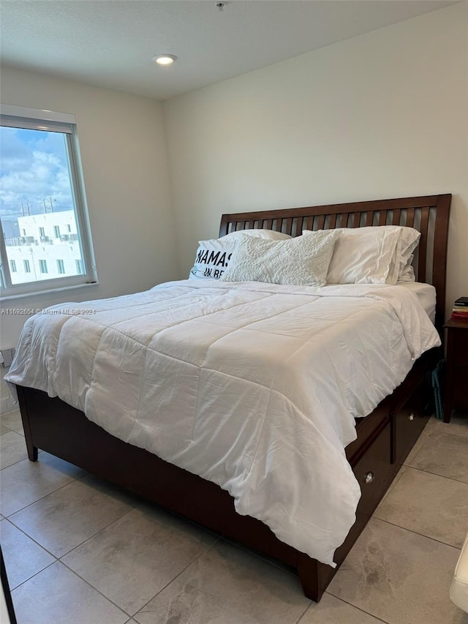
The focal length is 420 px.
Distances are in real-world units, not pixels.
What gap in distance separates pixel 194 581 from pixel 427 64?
3.01 meters

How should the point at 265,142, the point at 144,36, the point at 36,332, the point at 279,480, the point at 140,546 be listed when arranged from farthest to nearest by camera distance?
the point at 265,142 > the point at 144,36 > the point at 36,332 > the point at 140,546 > the point at 279,480

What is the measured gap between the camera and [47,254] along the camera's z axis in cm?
339

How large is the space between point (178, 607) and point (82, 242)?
290cm

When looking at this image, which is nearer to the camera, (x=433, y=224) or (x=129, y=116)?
(x=433, y=224)

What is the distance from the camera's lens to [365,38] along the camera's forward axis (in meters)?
2.80

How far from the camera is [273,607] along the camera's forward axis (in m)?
1.39

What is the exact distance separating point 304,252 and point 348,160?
88cm

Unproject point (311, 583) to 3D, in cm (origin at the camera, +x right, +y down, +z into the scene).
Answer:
(25, 89, 139)

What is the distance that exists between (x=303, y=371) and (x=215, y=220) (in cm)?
284

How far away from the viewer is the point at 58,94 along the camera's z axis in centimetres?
327

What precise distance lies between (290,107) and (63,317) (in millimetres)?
2326

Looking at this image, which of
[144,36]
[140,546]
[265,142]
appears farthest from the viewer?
[265,142]

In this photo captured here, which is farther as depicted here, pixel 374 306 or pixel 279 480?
pixel 374 306

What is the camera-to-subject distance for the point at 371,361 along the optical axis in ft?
5.59

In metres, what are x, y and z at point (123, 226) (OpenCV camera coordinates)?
(-0.99, -0.77, 3.80)

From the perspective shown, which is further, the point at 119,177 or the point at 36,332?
the point at 119,177

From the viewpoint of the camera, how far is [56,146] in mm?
3408

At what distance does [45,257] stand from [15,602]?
2493 mm

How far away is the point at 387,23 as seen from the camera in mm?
2666

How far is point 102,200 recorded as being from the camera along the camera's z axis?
3.63 metres

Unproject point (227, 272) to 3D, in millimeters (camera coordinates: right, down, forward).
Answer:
(-49, -280, 3012)

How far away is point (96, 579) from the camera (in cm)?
157
